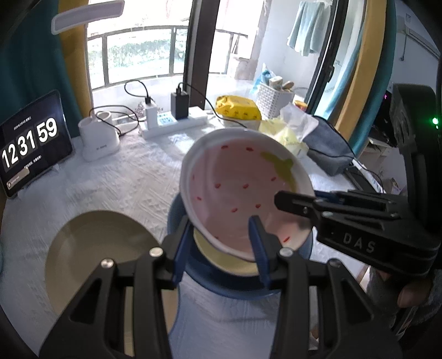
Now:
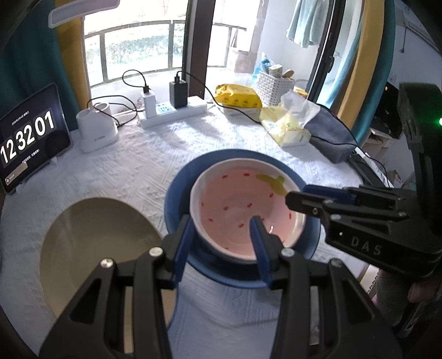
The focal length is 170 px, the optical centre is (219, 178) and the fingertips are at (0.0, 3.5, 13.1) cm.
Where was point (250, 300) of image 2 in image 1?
[246, 309]
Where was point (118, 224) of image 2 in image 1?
[121, 235]
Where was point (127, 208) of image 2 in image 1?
[129, 221]
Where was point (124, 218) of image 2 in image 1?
[128, 231]
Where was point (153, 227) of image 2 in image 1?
[155, 239]
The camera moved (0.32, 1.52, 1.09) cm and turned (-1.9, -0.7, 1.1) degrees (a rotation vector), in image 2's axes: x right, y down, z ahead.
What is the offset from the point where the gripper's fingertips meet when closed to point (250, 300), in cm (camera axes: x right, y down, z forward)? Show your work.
In image 1: (246, 309)
Lens distortion: too large to triangulate
Depth: about 16.6 cm
Right of the camera: about 3.8 cm
Down from the camera: about 15.0 cm
From the fingertips = (right, down, depth) - fingertips = (3.8, 15.0, 16.6) - (0.0, 3.5, 13.1) = (3.8, 11.5, 3.5) cm
Between the fingers? no
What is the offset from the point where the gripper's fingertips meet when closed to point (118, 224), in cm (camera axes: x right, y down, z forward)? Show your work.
In image 1: (121, 235)
Lens distortion: too large to triangulate
Depth: about 18.5 cm
Right of the camera: about -13.2 cm
Down from the camera: about 6.0 cm
From the fingertips = (right, down, depth) - fingertips = (-13.2, 6.0, 18.5) - (0.0, 3.5, 13.1) = (-13.2, 2.5, 5.4) cm
Between the fingers? no
